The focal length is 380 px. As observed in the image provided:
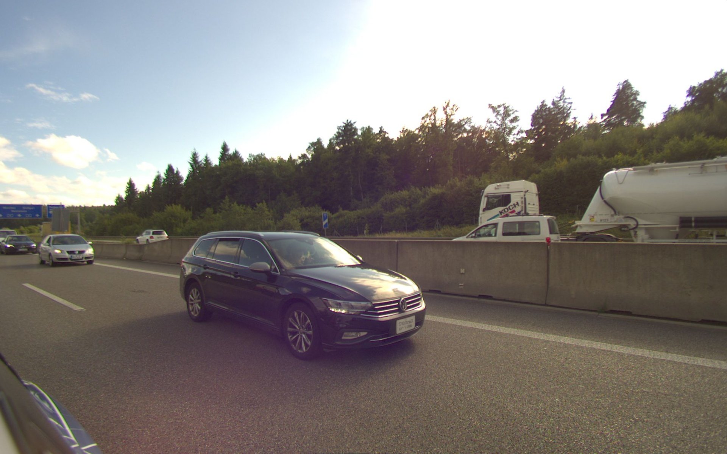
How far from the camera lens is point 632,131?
5276 cm

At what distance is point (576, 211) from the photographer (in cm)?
1719

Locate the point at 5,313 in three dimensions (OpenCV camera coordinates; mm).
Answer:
(-6702, 1619, 7184)

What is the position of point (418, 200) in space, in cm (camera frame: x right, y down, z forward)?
(764, -311, 4734)

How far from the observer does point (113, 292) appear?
9.53 m

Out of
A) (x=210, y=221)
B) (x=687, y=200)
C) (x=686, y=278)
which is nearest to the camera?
(x=686, y=278)

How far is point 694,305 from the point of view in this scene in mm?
5714

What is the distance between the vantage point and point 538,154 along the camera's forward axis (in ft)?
184

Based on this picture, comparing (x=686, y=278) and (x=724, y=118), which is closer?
(x=686, y=278)

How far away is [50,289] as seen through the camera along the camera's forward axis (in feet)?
33.5

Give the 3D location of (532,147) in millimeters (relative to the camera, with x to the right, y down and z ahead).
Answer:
(26551, -11629, 57511)

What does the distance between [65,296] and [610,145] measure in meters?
55.0

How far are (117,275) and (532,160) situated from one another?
59.7m

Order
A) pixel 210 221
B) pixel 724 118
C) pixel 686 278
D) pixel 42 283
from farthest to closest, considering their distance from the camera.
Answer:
pixel 210 221
pixel 724 118
pixel 42 283
pixel 686 278

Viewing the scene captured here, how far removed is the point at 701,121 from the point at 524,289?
51.4m

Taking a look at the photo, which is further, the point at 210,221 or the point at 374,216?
the point at 210,221

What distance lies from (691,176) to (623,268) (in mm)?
10844

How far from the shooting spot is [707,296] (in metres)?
5.68

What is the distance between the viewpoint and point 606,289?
6493 mm

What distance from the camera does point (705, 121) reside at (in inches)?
1685

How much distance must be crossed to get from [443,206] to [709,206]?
2776cm

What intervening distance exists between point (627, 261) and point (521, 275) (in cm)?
173

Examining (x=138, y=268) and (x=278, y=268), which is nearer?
(x=278, y=268)
